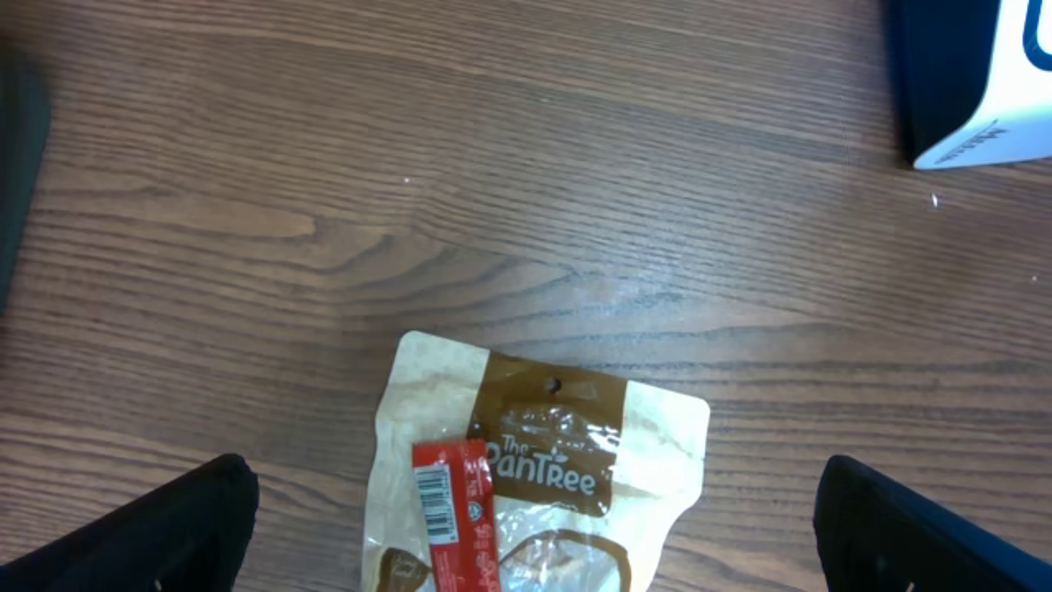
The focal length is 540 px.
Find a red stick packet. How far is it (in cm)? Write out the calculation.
Location: (451, 467)
Edge pixels: (426, 520), (492, 514)
Size in pixels = √((492 - 426)² + (520 - 514)²) = 66 px
Real size ≈ 2.8 cm
Distance = focal length × real size / size in pixels = 540 × 2.8 / 66 = 22.9 cm
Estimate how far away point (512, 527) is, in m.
0.23
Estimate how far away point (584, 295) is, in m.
0.27
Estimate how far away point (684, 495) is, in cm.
25.0
